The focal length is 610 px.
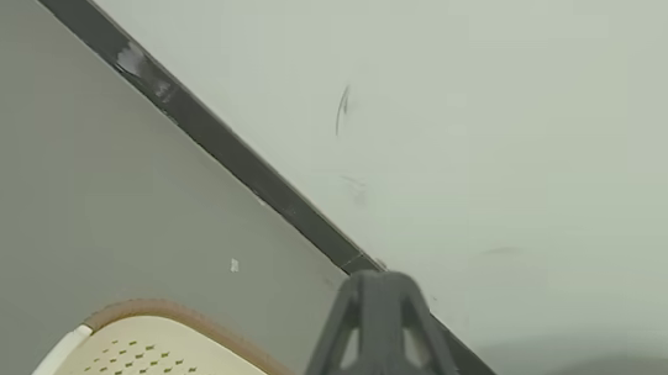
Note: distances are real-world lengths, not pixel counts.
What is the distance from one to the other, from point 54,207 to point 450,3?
41.7 centimetres

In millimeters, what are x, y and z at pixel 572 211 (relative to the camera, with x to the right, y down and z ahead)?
(269, 27, 661)

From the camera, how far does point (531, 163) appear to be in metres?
0.64

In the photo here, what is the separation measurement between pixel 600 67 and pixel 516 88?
0.08m

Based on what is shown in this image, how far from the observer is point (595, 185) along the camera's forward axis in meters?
0.63

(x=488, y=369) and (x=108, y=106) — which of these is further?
(x=488, y=369)

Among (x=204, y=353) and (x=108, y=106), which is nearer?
(x=204, y=353)

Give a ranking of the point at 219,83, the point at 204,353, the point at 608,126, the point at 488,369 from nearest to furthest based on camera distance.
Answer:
1. the point at 204,353
2. the point at 608,126
3. the point at 219,83
4. the point at 488,369

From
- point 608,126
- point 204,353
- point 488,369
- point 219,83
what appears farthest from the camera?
point 488,369

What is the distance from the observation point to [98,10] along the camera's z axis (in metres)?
0.70

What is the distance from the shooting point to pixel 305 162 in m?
0.73

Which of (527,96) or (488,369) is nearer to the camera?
(527,96)

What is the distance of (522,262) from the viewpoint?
2.367ft

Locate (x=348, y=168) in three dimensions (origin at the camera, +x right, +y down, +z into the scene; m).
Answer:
(0.020, -0.022, 0.720)

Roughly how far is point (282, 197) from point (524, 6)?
373 mm

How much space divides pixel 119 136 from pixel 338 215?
0.27m

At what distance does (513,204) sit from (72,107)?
487mm

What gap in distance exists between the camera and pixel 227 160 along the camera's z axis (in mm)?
758

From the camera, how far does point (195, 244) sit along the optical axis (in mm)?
671

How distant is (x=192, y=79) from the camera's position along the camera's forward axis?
713mm

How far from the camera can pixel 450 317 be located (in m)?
0.82

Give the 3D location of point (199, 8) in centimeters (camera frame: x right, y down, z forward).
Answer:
(-13.9, -18.9, 65.7)

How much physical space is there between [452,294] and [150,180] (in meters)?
0.40
